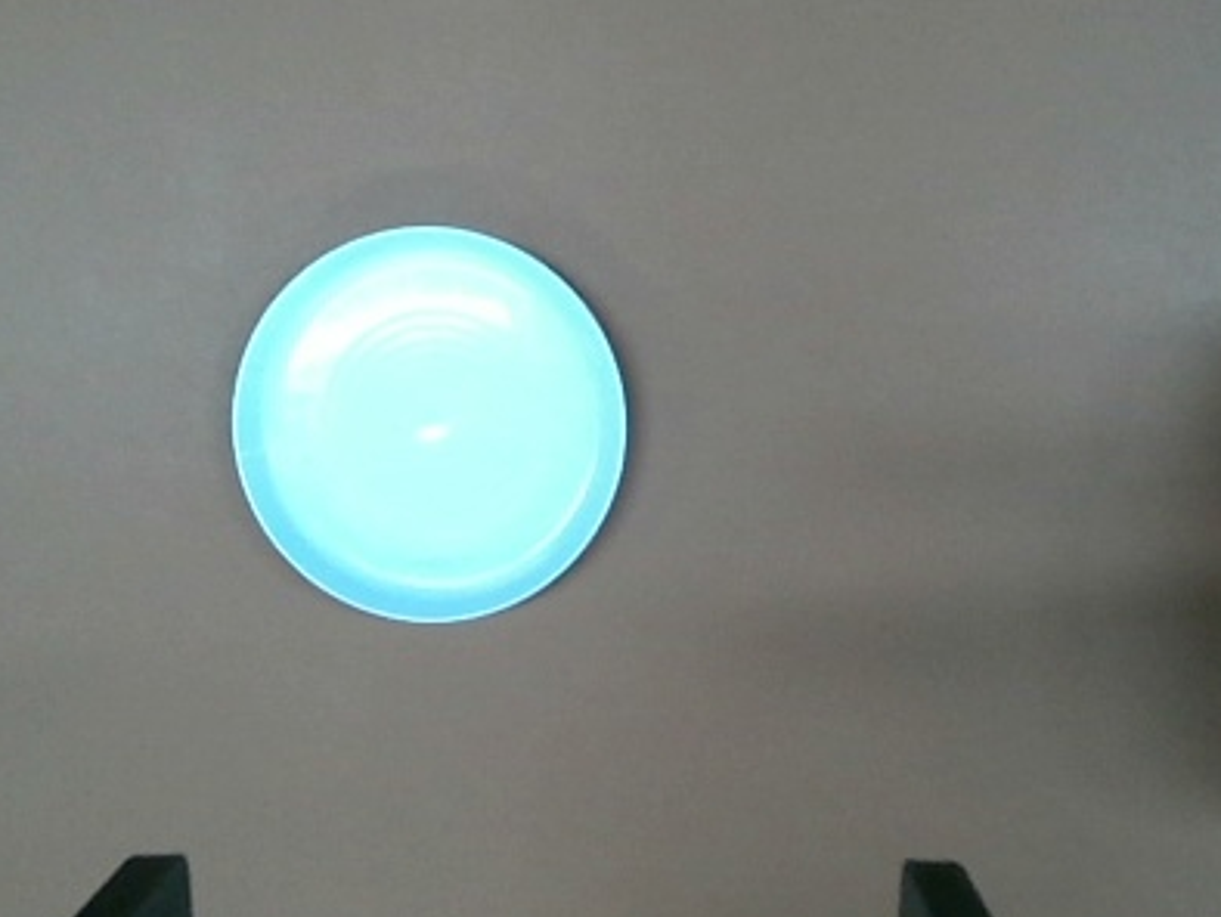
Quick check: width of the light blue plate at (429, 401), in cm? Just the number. 18.6
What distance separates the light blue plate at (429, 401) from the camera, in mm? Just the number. 578
